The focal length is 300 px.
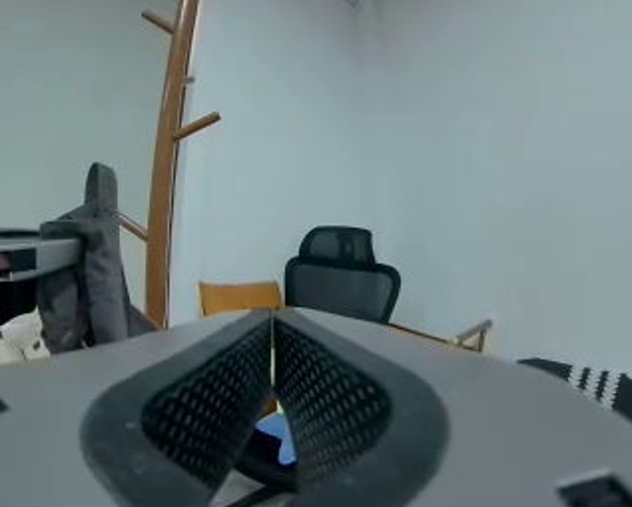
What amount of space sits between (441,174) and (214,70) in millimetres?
1243

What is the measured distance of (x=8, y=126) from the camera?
889 mm

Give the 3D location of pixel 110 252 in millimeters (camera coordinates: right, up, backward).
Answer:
(-176, -8, -231)

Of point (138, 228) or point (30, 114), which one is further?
point (30, 114)

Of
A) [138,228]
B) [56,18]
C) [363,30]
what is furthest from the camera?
[363,30]

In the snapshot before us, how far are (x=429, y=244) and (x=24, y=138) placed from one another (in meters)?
2.06

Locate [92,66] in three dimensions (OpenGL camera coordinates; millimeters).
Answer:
(-1114, 871, -1055)

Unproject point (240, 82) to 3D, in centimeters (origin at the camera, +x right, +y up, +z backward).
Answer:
(-36.1, 81.8, -127.1)

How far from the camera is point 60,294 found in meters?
0.23

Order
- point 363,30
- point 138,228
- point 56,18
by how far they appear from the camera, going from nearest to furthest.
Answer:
1. point 138,228
2. point 56,18
3. point 363,30

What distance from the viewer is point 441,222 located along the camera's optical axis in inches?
58.84

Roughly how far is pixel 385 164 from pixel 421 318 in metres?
0.87

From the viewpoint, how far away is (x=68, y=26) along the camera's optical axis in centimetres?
92.4

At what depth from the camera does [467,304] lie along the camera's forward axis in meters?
1.41

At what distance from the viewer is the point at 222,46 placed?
1.19 metres

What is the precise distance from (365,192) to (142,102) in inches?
54.44

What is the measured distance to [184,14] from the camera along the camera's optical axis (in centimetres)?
41.7

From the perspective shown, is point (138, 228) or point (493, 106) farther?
point (493, 106)

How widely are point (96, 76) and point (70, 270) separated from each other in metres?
1.48

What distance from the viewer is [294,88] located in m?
1.46

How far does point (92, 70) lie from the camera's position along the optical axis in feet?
3.48

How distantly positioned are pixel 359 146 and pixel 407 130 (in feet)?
1.04

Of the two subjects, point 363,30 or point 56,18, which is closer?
point 56,18
